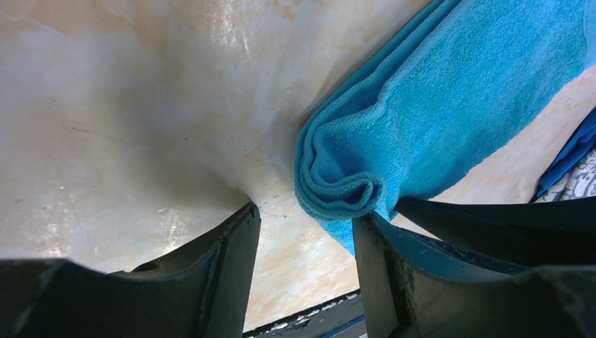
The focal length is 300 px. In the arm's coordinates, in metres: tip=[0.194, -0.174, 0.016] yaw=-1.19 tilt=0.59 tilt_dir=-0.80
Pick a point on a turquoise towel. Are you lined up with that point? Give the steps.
Turquoise towel: at (464, 77)
Spot straight below the gripper: (303, 208)
Offset right in the image ≈ 0.094 m
Offset up in the image ≈ 0.050 m
Image right, in the arm's axes = (cos(yaw), sin(yaw)) = (cos(-1.19), sin(-1.19)) = (0.372, -0.928)
Image up, in the arm's axes = (-sin(yaw), cos(yaw)) = (0.928, 0.372)
Move = offset right × image right + offset up × image up = 0.094 × (0.372, -0.928) + 0.050 × (0.928, 0.372) = (0.081, -0.069) m
New position = tip + move = (0.194, -0.174) + (0.081, -0.069) = (0.275, -0.243) m
Length of the move = √(0.081² + (-0.069)²) = 0.106 m
Lined up (within 0.02 m)? 0.106 ≥ 0.02, so no
